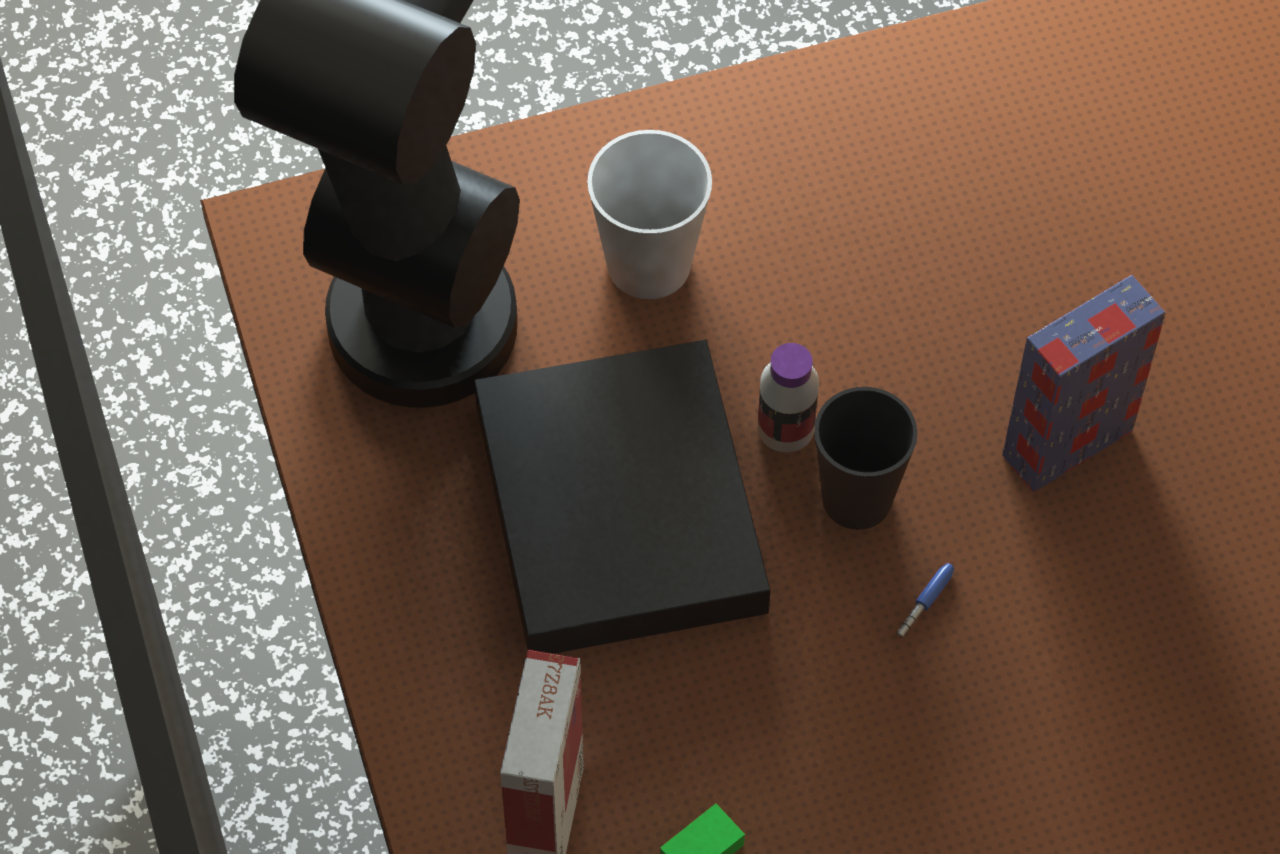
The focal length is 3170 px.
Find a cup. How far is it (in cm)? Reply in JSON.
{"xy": [649, 199], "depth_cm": 241.1}
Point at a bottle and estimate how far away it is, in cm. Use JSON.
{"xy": [788, 399], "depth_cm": 228.4}
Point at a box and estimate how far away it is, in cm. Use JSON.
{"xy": [543, 756], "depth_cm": 203.0}
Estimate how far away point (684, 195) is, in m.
2.39
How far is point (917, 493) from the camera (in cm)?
232.9
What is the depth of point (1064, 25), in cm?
254.1
